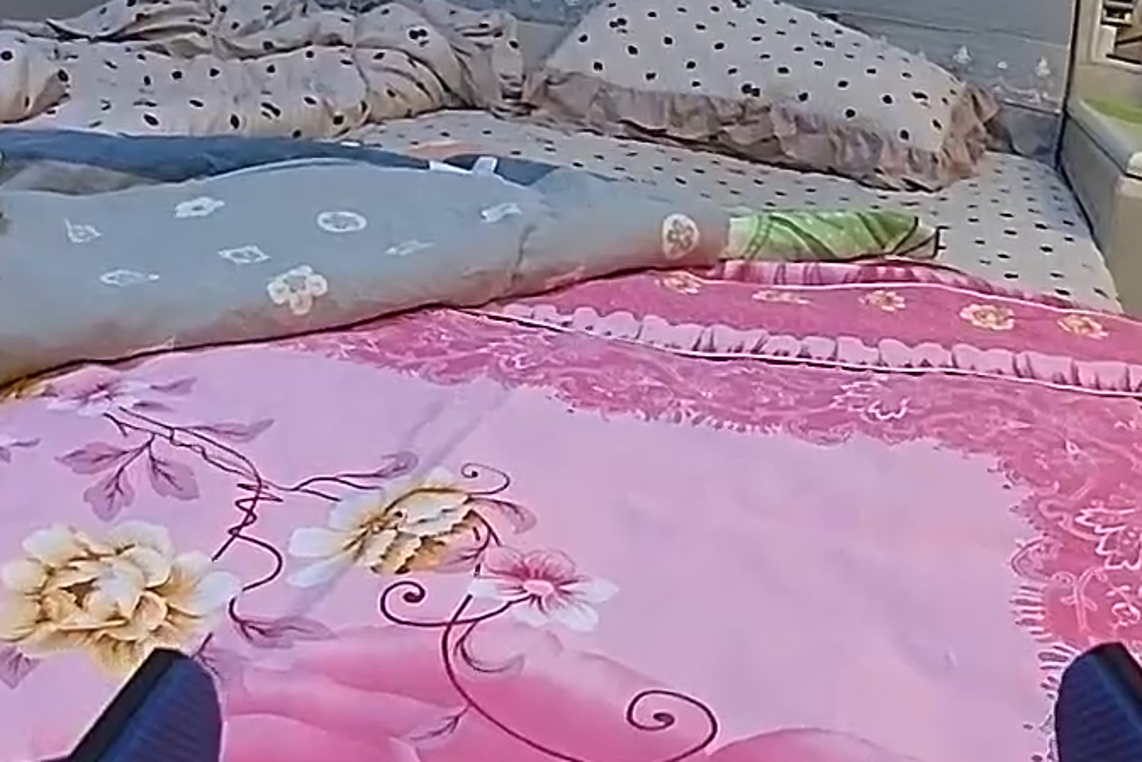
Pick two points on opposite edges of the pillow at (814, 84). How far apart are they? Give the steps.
Real size ≈ 81.5 cm
Endpoints: (567, 36), (992, 120)
Size in pixels = √((992 - 567)² + (120 - 36)²) = 433 px
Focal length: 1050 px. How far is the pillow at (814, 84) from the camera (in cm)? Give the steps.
Depth = focal length × real size / size in pixels = 1050 × 81.5 / 433 = 197.6 cm
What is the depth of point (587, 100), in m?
1.817
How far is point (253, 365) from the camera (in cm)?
64.1
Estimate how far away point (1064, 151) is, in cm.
195.3
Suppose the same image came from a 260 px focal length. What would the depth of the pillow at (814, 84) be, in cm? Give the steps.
Depth = focal length × real size / size in pixels = 260 × 81.5 / 433 = 48.9 cm
